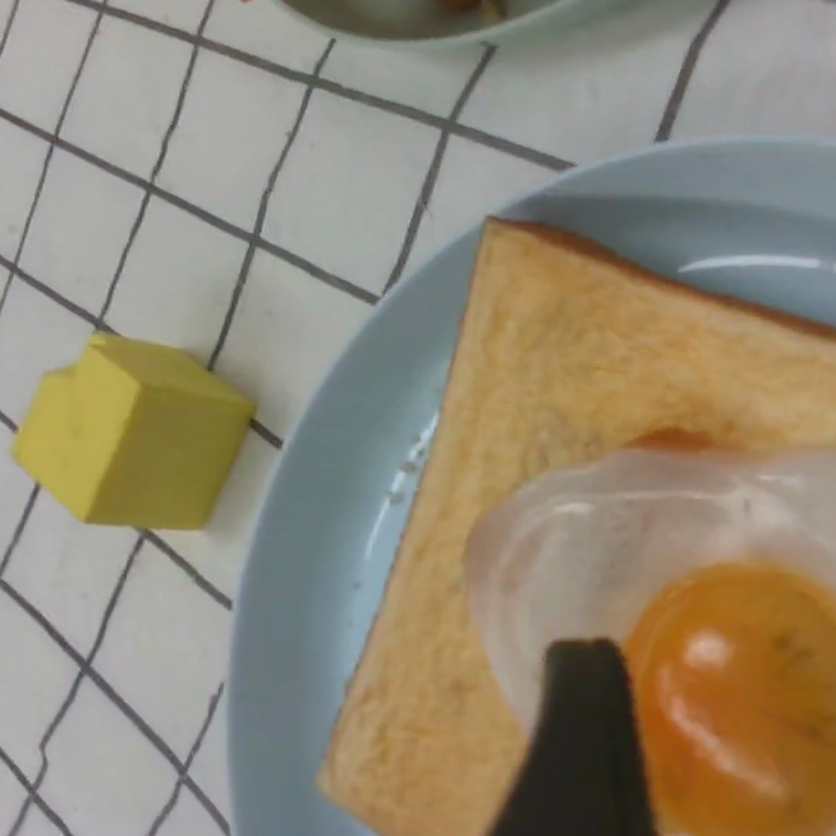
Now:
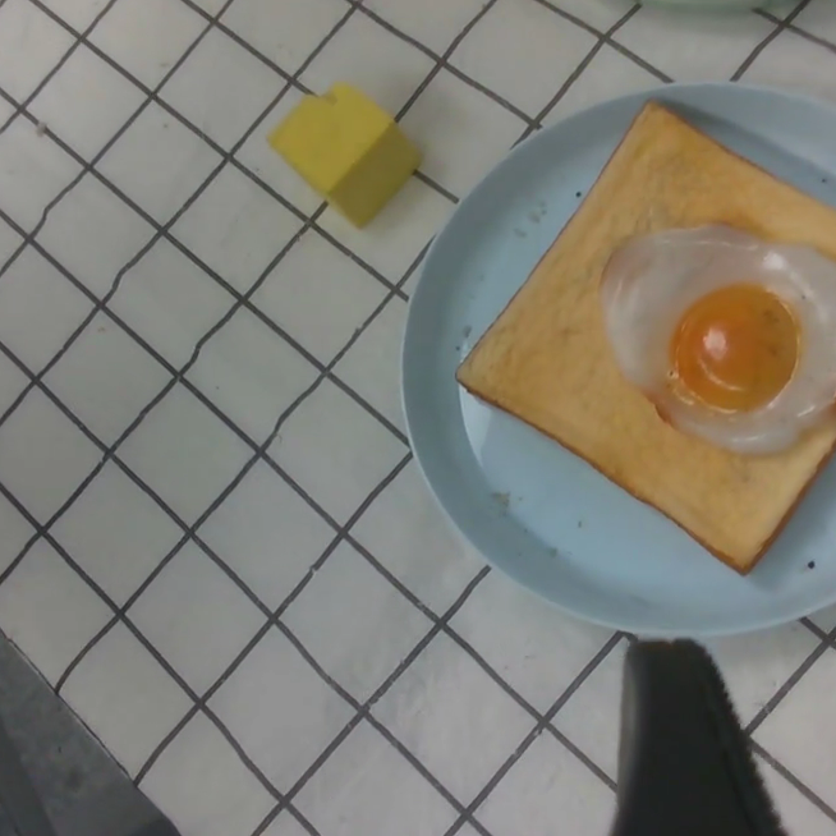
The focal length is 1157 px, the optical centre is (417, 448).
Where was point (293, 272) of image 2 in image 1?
[133, 616]
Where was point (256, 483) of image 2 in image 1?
out of view
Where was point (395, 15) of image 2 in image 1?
[192, 188]
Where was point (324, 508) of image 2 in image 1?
out of view
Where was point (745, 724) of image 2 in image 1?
out of view
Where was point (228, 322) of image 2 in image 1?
[74, 707]
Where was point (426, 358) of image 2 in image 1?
[286, 751]
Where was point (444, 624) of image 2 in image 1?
out of view
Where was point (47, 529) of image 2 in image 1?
out of view
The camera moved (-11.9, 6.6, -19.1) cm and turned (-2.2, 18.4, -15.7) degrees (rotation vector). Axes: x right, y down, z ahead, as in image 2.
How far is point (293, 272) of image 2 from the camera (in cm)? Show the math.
Same point in image 1: (133, 616)
Lens distortion: small
With the camera's turn undone = (133, 616) rotated by (2.2, -18.4, 15.7) degrees = (-341, 442)
Parallax in x = -341 − 293 = -634 px
Pixels from centre = -341 − 417 = -758 px
Depth = (focal length × move right − pixels from centre × move ahead) / parallax = (1157 × (-11.9) − (-758) × (-19.1)) / (-634) = (-13768.3 − 14477.8) / (-634) = -28246.1 / (-634) = 44.6 cm
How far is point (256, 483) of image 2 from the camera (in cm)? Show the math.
Same point in image 1: out of view, so can't triangulate
Depth ≈ 43.0 cm
